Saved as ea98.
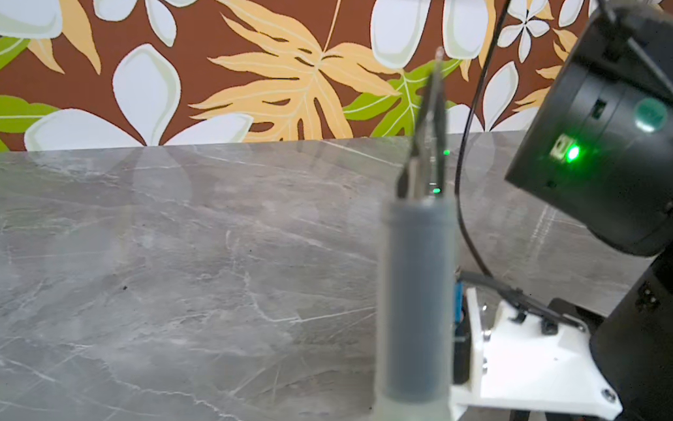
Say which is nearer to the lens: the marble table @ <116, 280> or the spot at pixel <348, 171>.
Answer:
The marble table @ <116, 280>
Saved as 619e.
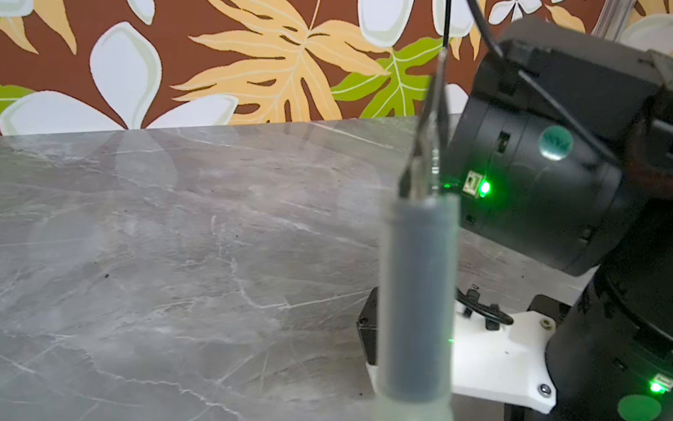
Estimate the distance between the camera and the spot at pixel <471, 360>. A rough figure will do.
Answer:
188 millimeters
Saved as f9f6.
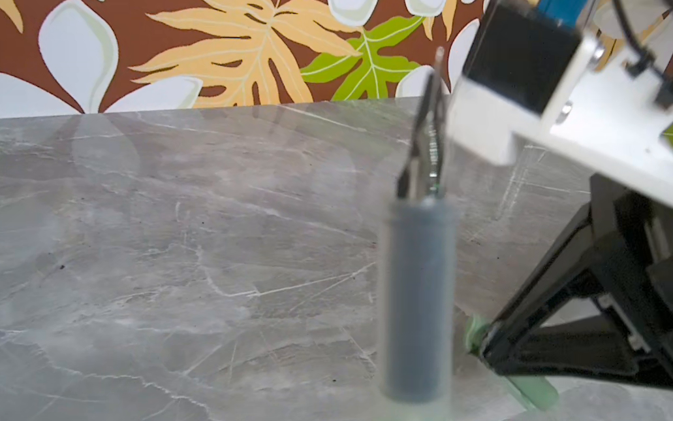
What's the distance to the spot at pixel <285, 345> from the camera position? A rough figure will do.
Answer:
304 millimeters
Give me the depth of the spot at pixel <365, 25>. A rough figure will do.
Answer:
604 millimeters
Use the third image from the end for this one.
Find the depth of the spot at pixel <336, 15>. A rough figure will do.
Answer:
557 millimeters
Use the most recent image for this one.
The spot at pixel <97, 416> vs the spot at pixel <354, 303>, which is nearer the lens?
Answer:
The spot at pixel <97, 416>
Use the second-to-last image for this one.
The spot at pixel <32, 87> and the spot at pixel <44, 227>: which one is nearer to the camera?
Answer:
The spot at pixel <44, 227>
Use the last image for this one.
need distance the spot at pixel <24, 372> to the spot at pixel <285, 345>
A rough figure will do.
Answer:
147 millimeters
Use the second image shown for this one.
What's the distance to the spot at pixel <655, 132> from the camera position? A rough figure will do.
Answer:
119 millimeters
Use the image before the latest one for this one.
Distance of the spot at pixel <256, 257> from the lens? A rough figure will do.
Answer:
389 millimeters
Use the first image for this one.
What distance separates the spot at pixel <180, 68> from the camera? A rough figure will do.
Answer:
529 millimeters
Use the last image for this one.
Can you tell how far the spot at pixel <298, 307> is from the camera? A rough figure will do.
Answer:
332 millimeters
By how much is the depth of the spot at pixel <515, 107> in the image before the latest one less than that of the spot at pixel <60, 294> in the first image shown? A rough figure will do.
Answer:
219 millimeters
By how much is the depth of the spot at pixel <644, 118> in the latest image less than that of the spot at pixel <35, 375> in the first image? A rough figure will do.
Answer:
162 millimeters
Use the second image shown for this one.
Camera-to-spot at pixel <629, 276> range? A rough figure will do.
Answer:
144 millimeters
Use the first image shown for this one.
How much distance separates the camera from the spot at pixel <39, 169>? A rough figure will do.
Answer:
489 millimeters
